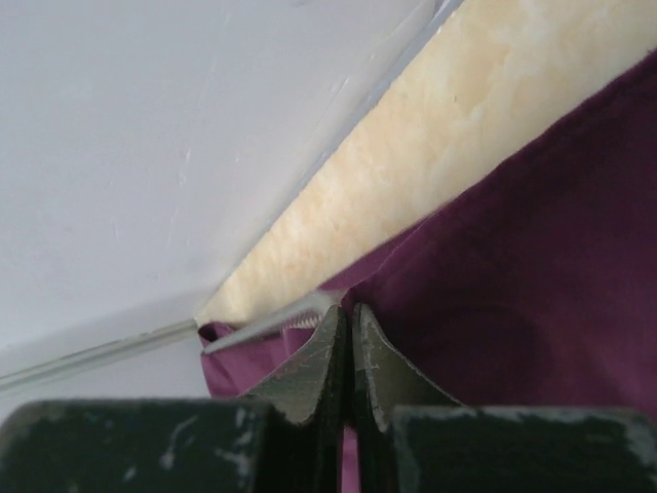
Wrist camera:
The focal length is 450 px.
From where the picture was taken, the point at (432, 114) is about 19.1 centimetres away.
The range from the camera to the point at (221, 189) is 30.5 centimetres.
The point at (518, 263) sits 15.7 centimetres from the camera.
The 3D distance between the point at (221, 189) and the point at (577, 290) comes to 23.0 centimetres.
